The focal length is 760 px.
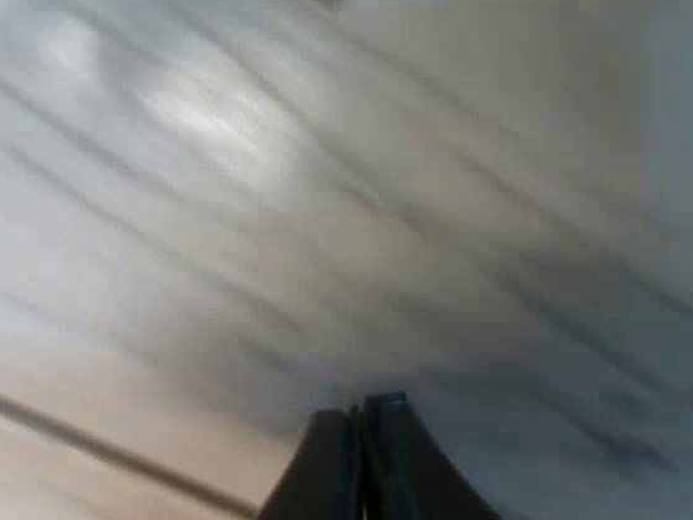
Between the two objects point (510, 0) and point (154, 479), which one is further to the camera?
point (154, 479)

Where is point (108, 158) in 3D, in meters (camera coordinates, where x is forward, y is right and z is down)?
(0.116, -0.036, -0.015)

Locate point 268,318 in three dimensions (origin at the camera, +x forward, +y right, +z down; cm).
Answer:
(12.1, -1.2, 0.9)

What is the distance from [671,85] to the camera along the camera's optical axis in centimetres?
9.9

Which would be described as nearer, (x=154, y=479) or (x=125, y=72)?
(x=125, y=72)

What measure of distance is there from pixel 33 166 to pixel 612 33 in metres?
0.085

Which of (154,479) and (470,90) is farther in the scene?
(154,479)

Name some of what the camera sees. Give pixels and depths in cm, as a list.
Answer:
- wooden table [188,159]: 11.4 cm

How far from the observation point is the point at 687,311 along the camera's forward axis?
110mm

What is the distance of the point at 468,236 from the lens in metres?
0.111

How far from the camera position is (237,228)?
11.6 centimetres

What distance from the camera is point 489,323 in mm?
115

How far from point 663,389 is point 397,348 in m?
0.040

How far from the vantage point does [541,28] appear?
9.9cm

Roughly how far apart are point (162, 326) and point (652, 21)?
84 mm

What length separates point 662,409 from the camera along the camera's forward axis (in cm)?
11.6

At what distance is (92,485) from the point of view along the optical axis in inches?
5.45

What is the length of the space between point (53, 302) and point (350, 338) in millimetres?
49
